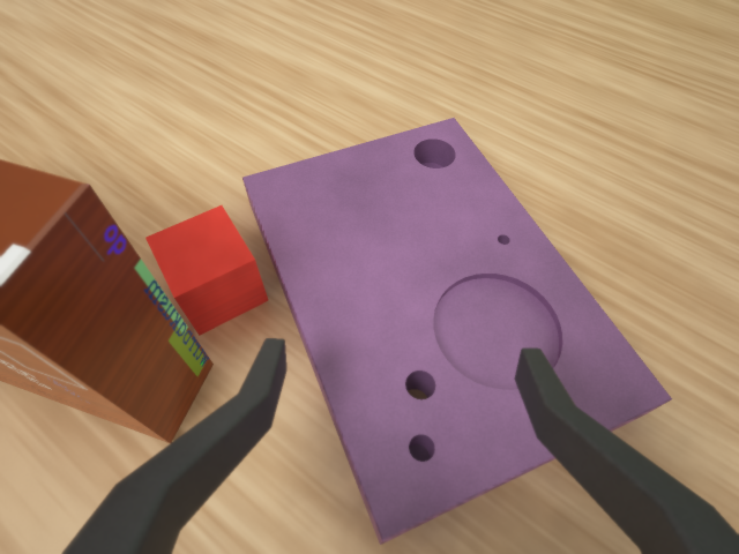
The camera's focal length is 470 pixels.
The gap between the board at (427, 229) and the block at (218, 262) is 0.7 cm.
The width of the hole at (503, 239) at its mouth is 0.5 cm.
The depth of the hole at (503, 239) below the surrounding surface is 0.5 cm.
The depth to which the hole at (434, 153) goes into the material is 1.5 cm.
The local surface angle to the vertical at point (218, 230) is 90 degrees.
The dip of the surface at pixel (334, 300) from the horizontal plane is 0 degrees.
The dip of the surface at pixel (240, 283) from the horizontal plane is 90 degrees.
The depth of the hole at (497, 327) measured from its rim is 0.4 cm.
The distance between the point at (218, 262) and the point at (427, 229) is 8.5 cm.
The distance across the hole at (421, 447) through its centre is 0.8 cm.
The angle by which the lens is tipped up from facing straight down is 32 degrees.
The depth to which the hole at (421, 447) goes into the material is 1.4 cm.
